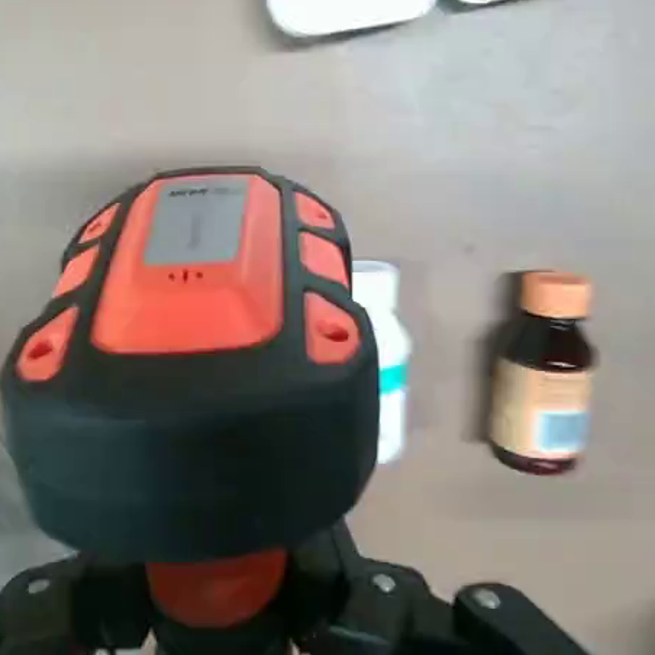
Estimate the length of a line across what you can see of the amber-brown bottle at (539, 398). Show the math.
True span ≈ 10.1 cm
Endpoints: (533, 472), (550, 272)
Apparent span = sqrt((550 - 533)^2 + (472 - 272)^2) = 201 px
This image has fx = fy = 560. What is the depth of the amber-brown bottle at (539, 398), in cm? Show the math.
Distance from the camera = focal length * true span / apparent span = 560 * 10.1 / 201 = 28.1 cm
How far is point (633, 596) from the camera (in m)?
0.356
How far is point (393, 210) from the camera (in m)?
0.284
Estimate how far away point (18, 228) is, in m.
0.300
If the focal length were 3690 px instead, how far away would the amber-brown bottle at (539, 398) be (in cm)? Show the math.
Distance from the camera = focal length * true span / apparent span = 3690 * 10.1 / 201 = 185.4 cm
